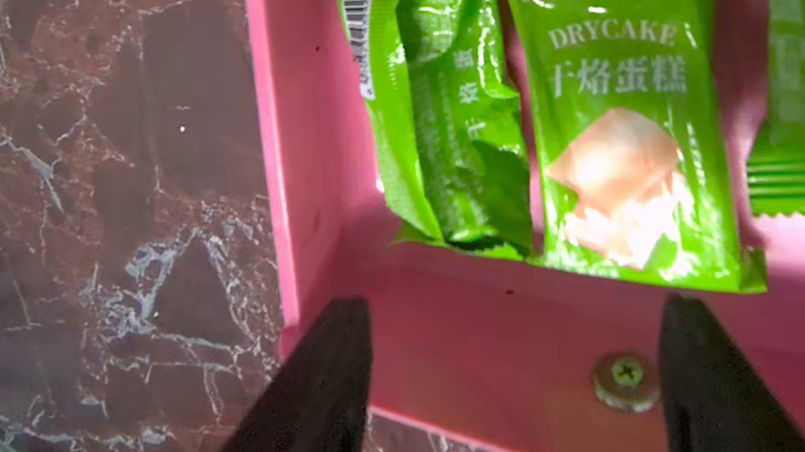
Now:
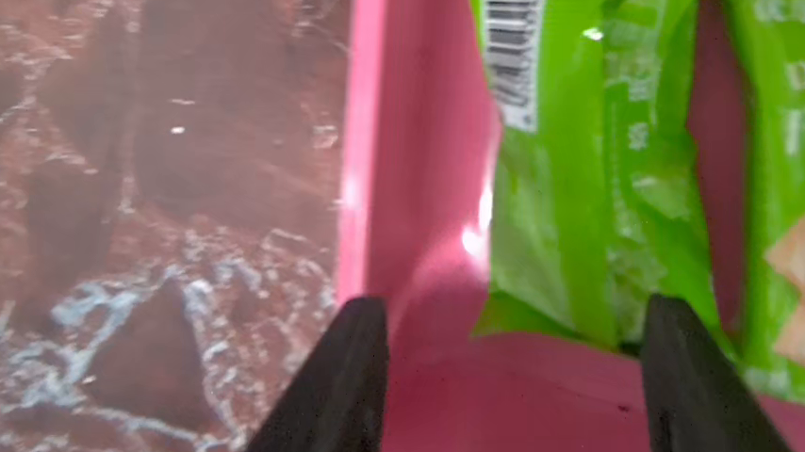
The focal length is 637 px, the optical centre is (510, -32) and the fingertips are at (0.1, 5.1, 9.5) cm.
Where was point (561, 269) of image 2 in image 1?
[409, 199]
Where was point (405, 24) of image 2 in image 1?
[304, 31]
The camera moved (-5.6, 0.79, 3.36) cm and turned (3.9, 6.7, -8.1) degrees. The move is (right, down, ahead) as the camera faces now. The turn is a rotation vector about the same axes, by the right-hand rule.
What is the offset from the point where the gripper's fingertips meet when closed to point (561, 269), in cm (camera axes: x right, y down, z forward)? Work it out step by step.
Match in image 1: (409, 199)
Lens distortion: small
Corrected for the turn = (409, 199) rotated by (-3.9, -6.7, 8.1) degrees = (290, 234)
Parallax in x = 290 - 561 = -271 px
Pixels from centre = 290 - 510 = -220 px
Depth = (focal length * move right - pixels from centre * move ahead) / parallax = (637 * (-5.6) - (-220) * 3.36) / (-271) = (-3567.2 - (-739.2)) / (-271) = -2828 / (-271) = 10.4 cm
Right of the camera ≈ 0.8 cm
Down from the camera ≈ 4.6 cm
From the fingertips = (right, down, depth) - fingertips = (0.8, 4.6, 10.4) - (0.1, 5.1, 9.5) = (0.7, -0.5, 0.9) cm
Between the fingers? maybe
